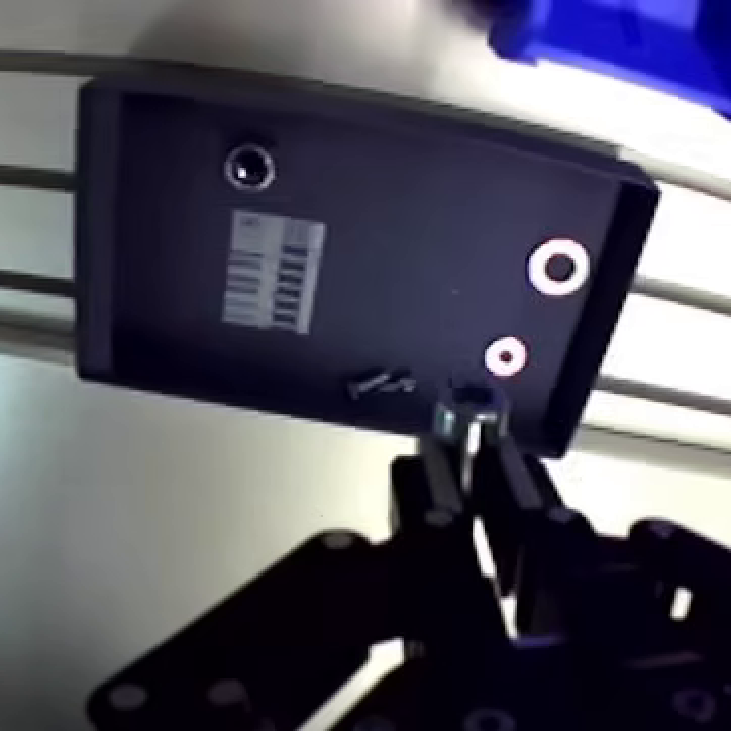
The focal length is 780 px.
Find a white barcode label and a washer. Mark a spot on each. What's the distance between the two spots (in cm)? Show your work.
White barcode label: at (275, 265), depth ~ 30.6 cm
Washer: at (556, 265), depth ~ 29.6 cm
Difference across the image ~ 11.1 cm
Depth difference = 30.6 - 29.6 = 1.0 cm
Distance = sqrt(difference across the image**2 + depth difference**2) = sqrt(11.1**2 + 1.0**2) = 11.1 cm
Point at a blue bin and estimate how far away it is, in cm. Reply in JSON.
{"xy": [675, 53], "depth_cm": 23.4}
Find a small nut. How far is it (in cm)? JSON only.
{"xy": [503, 358], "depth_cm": 32.1}
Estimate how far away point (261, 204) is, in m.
0.293
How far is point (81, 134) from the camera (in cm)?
25.6
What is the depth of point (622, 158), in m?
0.279
